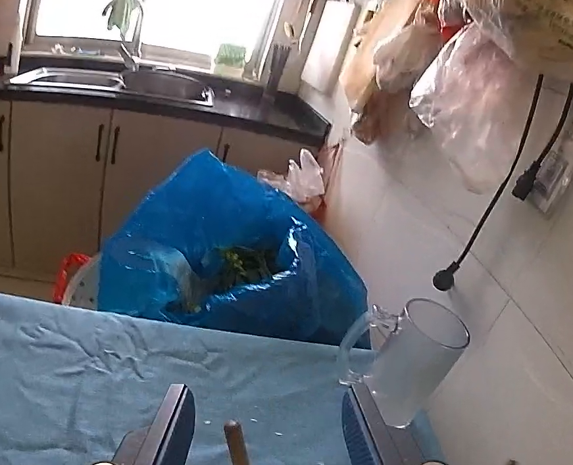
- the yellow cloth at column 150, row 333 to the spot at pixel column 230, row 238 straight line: no yellow cloth in view
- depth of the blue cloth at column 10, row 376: 32.5 centimeters
